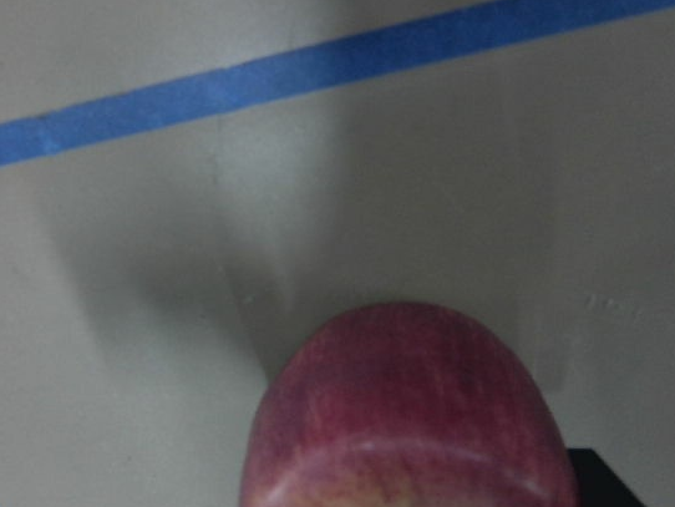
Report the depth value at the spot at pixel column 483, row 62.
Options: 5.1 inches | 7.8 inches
5.1 inches

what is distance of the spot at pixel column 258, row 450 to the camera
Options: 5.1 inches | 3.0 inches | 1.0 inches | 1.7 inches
5.1 inches

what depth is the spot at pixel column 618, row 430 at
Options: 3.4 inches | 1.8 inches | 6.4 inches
6.4 inches

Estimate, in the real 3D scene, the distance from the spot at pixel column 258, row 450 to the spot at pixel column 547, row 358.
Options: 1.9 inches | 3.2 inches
3.2 inches

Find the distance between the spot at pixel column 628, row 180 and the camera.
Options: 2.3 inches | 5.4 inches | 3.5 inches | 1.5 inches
5.4 inches

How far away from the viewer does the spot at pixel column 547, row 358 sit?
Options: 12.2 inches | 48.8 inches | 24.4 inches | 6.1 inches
6.1 inches

